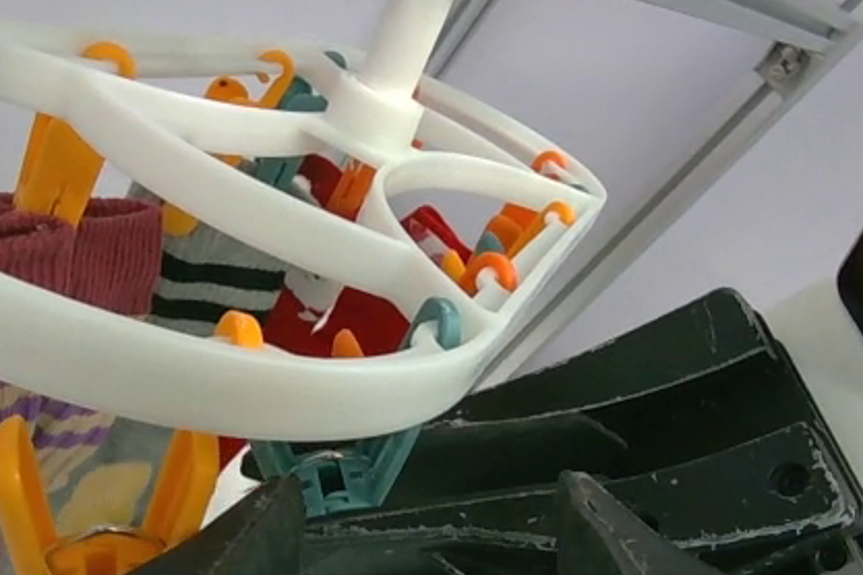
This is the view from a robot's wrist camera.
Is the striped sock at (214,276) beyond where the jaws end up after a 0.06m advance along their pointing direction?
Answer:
Yes.
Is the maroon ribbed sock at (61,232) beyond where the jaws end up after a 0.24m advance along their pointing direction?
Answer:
No.
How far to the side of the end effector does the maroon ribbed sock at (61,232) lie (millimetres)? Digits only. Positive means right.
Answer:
-102
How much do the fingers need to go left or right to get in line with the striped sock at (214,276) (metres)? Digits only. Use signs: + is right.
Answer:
-0.079
